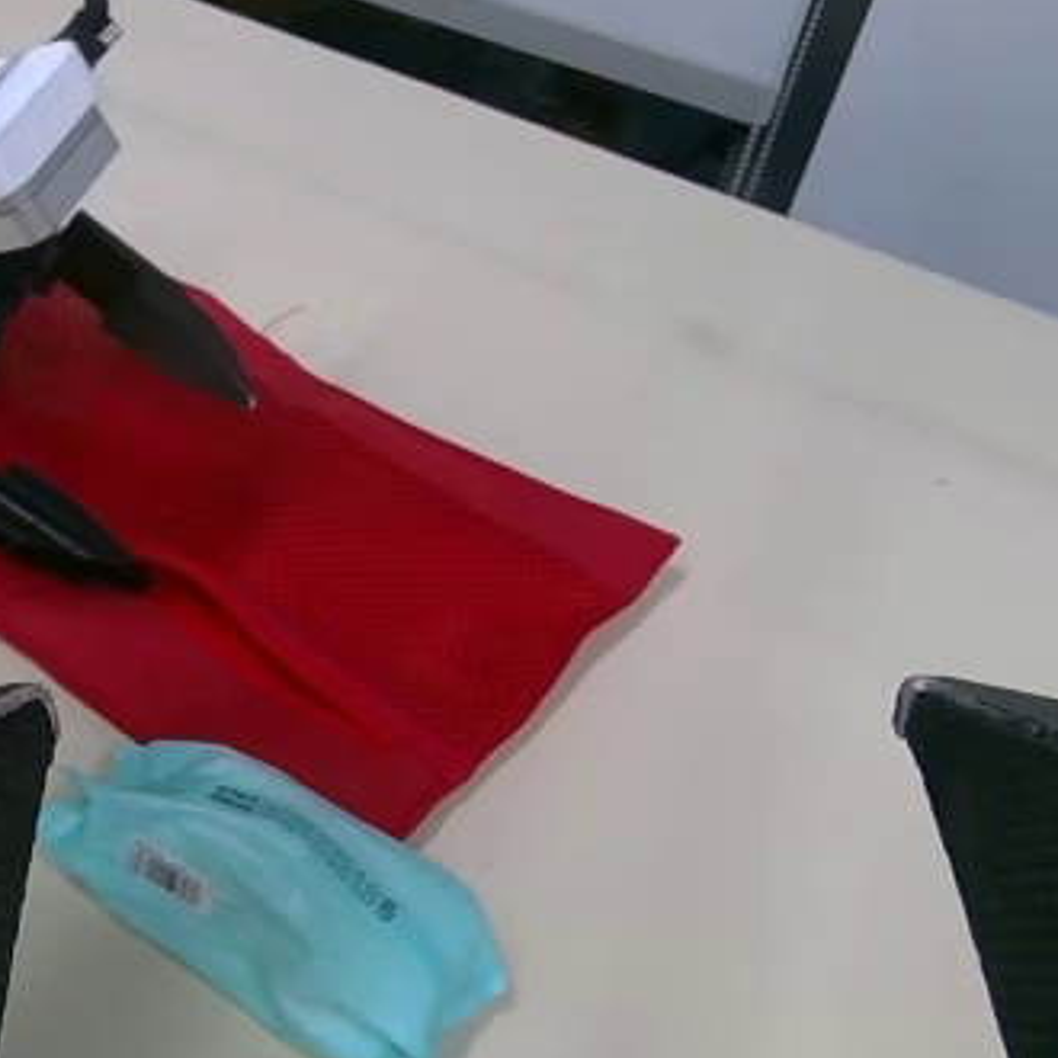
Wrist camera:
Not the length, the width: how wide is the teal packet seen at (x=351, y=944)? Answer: Maybe 45 mm.
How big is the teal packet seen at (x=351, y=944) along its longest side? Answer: I'd put the teal packet seen at (x=351, y=944) at 99 mm.
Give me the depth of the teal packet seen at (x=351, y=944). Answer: It's 259 mm away.
